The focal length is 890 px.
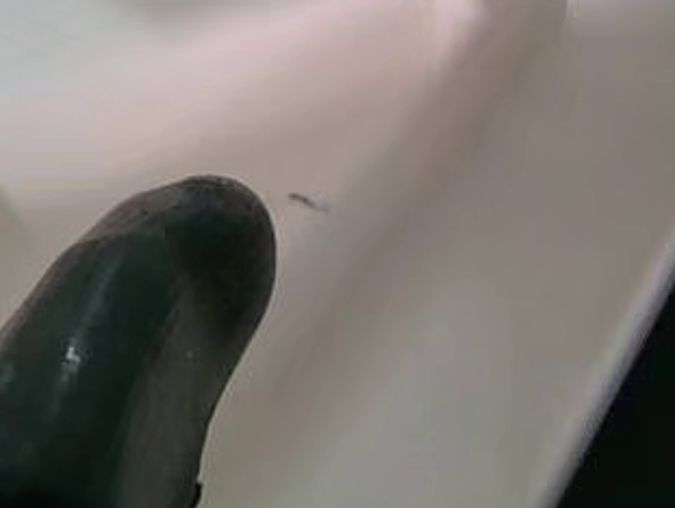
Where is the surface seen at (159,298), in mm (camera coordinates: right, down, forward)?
(-14, 3, 73)

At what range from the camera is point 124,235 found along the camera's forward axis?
0.256 feet

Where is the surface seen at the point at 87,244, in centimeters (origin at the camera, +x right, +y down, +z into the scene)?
(-2.2, -0.1, 8.0)

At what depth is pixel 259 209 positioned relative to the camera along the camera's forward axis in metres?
0.10

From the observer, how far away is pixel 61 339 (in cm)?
6.6

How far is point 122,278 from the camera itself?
0.236 feet

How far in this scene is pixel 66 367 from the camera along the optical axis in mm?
64

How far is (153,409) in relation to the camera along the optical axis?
0.220 feet

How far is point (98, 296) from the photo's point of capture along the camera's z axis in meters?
0.07

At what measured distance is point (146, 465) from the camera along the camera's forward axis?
0.07 m

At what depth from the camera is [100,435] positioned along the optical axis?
62 millimetres

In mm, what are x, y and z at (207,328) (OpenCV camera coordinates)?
(-12, 7, 82)
